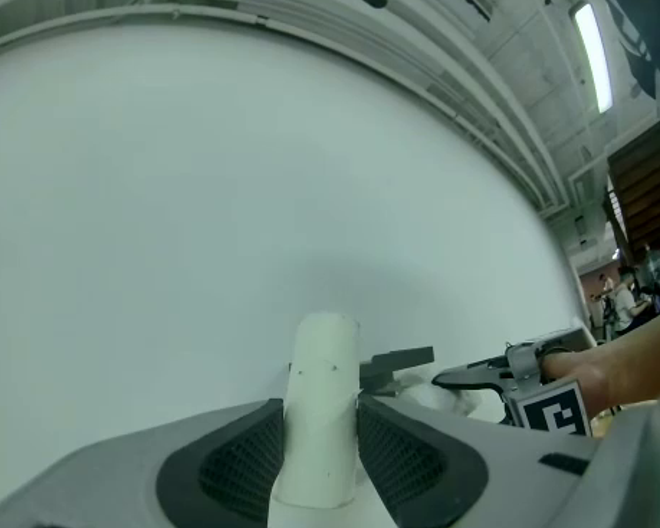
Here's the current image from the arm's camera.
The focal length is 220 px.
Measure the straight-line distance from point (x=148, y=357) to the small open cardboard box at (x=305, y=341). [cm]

No small open cardboard box in this image

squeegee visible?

No

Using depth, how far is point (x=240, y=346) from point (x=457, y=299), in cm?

48.7 cm

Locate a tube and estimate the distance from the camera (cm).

(x=319, y=406), 10.0 cm

